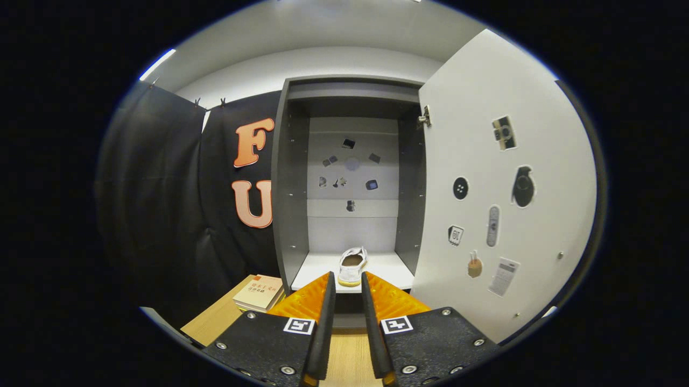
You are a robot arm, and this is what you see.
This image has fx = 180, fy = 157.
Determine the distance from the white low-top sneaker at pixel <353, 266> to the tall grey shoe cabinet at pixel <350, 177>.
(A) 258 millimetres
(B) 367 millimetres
(B) 367 millimetres

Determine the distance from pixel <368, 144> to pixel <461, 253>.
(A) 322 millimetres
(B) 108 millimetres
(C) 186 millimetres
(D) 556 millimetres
(D) 556 millimetres

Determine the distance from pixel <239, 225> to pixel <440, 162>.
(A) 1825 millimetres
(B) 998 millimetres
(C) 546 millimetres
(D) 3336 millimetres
(B) 998 millimetres

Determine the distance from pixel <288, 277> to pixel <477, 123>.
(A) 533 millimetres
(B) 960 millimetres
(A) 533 millimetres

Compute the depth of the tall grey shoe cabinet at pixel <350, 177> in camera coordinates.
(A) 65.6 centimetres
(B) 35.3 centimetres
(A) 65.6 centimetres

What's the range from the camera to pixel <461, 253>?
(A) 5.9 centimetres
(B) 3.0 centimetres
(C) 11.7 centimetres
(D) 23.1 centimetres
(D) 23.1 centimetres

